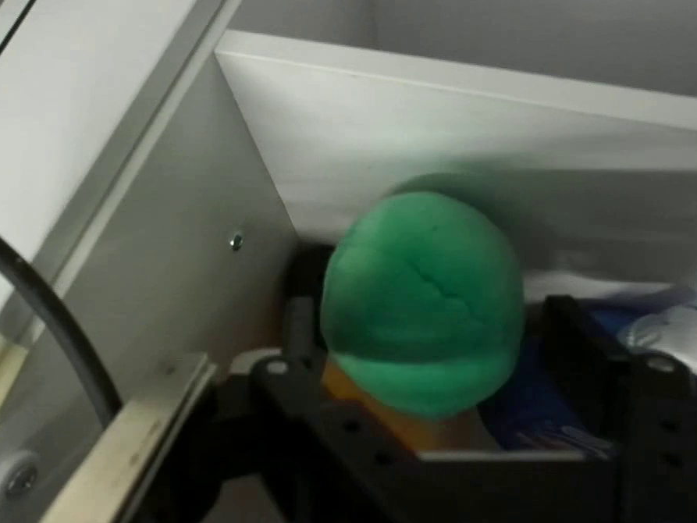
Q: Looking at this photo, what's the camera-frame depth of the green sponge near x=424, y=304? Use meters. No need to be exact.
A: 0.16 meters.
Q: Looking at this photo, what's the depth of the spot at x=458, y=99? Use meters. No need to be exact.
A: 0.15 meters.
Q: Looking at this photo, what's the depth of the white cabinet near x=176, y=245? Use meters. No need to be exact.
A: 0.18 meters.
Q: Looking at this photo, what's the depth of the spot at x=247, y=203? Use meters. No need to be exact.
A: 0.21 meters.
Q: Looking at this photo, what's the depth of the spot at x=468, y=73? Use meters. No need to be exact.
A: 0.15 meters.
